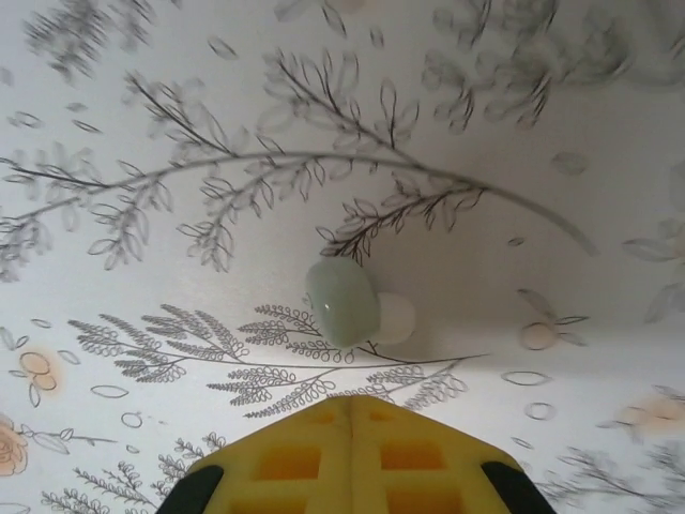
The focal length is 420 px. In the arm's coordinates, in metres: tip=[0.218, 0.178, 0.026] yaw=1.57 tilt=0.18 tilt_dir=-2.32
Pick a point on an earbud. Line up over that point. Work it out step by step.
Earbud: at (355, 315)
Spot straight below the gripper: (358, 369)
Offset right in the picture ≈ 0.001 m
Offset up in the picture ≈ 0.021 m
Picture right, in the arm's axes = (cos(yaw), sin(yaw)) = (cos(1.57), sin(1.57)) = (0.001, 1.000)
Picture up, in the arm's axes = (-sin(yaw), cos(yaw)) = (-1.000, 0.001)
Move = offset right × picture right + offset up × picture up = 0.001 × (0.001, 1.000) + 0.021 × (-1.000, 0.001) = (-0.021, 0.001) m
Goal = tip + move = (0.218, 0.178) + (-0.021, 0.001) = (0.197, 0.179) m
Distance to move = √((-0.021)² + 0.001²) = 0.021 m
Already lined up (within 0.02 m)? 0.021 ≥ 0.02, so no
